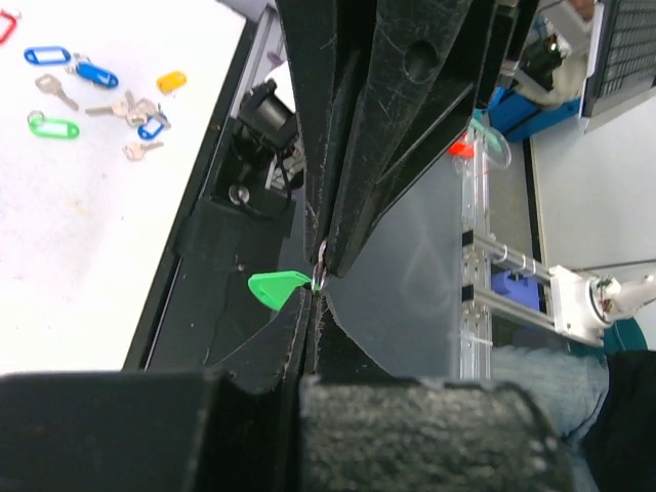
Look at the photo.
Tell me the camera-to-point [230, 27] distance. 0.65 meters
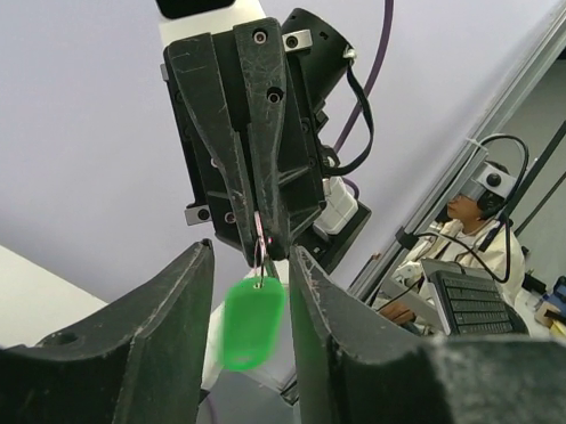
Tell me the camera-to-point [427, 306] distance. 0.86 meters
